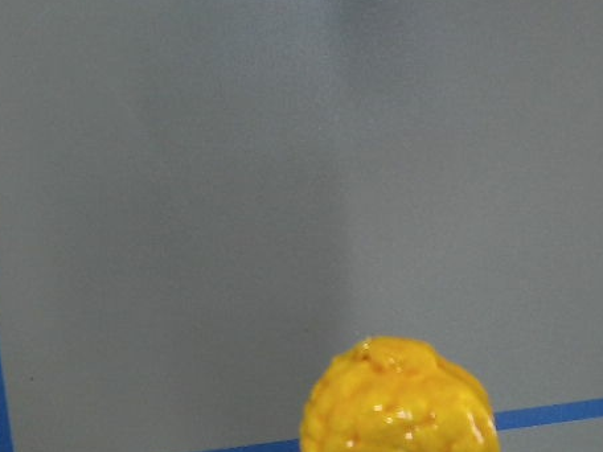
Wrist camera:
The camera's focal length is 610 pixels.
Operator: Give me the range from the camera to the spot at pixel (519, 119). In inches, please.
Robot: 12.7 in
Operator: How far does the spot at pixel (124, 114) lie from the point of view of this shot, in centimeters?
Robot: 34.1 cm
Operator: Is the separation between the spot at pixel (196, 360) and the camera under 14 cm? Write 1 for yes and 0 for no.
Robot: 0
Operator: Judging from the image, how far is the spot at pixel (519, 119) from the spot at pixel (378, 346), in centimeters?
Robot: 21.4 cm
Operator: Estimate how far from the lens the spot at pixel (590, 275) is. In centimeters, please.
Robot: 32.2 cm
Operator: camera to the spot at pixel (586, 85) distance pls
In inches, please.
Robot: 12.6 in
